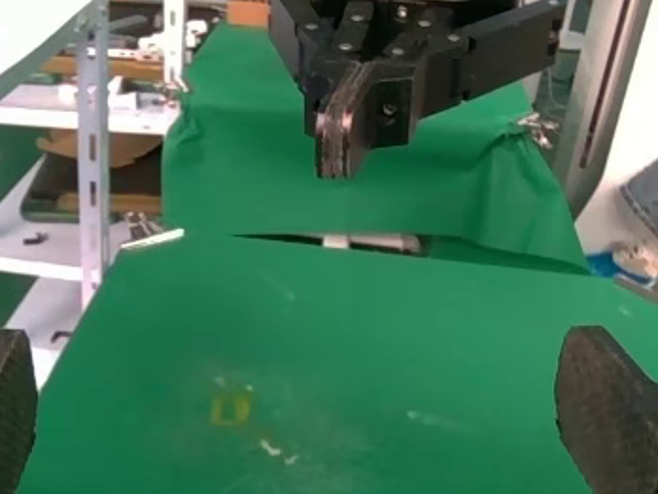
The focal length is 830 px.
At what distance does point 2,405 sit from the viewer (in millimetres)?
127

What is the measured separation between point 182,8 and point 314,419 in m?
0.92

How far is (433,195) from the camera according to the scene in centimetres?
141.6

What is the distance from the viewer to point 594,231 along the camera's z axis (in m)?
1.92

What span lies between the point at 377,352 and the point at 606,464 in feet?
2.09

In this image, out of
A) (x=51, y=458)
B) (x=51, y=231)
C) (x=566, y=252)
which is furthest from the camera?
(x=51, y=231)

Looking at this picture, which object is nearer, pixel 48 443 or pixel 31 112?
pixel 48 443

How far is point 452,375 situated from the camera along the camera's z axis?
0.76 meters

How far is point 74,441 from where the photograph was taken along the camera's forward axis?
2.033ft

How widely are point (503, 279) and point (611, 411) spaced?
0.79 meters

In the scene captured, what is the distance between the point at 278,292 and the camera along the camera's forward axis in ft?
2.75

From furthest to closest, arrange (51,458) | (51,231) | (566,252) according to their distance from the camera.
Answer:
(51,231)
(566,252)
(51,458)

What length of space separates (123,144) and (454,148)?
78.5cm

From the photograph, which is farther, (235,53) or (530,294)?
(235,53)

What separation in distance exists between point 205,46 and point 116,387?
36.45 inches

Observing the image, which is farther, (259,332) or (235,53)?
(235,53)

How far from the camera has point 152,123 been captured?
4.670 ft

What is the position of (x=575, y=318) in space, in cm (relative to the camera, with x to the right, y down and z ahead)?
(24.7, 7.4, 86.4)

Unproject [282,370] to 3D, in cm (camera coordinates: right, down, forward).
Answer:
(-4.3, 11.0, 73.1)

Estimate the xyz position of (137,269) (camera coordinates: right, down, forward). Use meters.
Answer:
(-0.202, 0.024, 0.846)

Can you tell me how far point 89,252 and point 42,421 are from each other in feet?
0.78

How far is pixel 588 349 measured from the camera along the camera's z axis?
147 millimetres

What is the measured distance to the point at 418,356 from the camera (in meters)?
0.78
